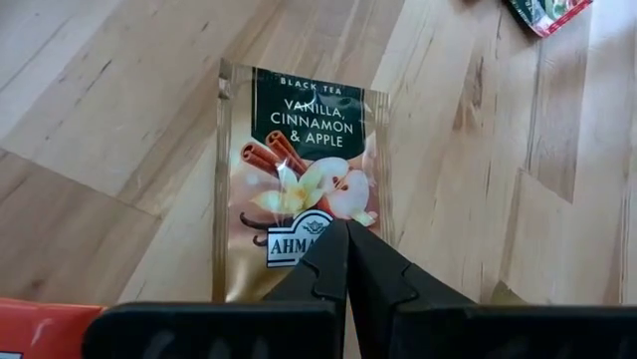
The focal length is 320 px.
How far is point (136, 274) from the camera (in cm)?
7.5
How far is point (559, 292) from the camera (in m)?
0.13
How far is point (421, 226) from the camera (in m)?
0.11
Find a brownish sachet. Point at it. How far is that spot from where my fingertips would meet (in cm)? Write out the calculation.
Where the fingertips would meet: at (350, 238), depth ~ 11.0 cm
Brownish sachet: at (323, 189), depth ~ 9.9 cm
Ahead = object depth - fingertip depth = 9.9 - 11.0 = -1.1 cm
Right of the fingertips ~ -0.9 cm
Down from the fingertips ~ -1.7 cm
Straight-line distance = sqrt(ahead**2 + right**2 + down**2) = sqrt((-1.1)**2 + (-0.9)**2 + (-1.7)**2) = 2.2 cm
